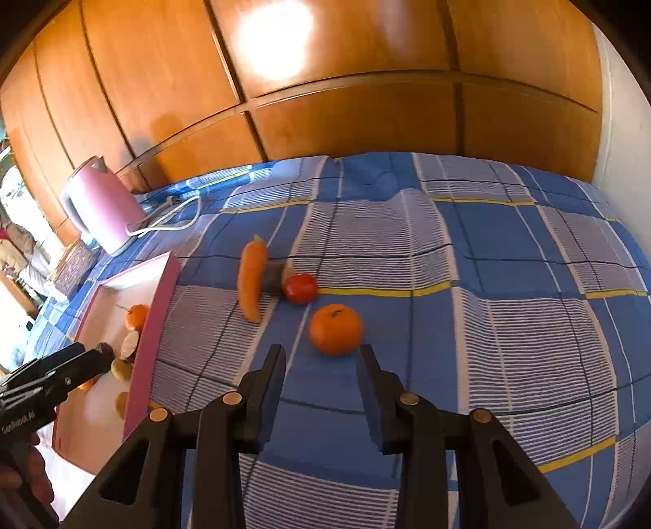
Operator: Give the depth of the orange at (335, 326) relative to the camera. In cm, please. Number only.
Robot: 17.5
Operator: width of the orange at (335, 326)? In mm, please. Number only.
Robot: 40
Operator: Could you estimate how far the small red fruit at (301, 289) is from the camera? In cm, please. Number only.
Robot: 22.5
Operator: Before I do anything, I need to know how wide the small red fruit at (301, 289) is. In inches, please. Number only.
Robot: 1.2
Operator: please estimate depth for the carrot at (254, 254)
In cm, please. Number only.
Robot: 26.8
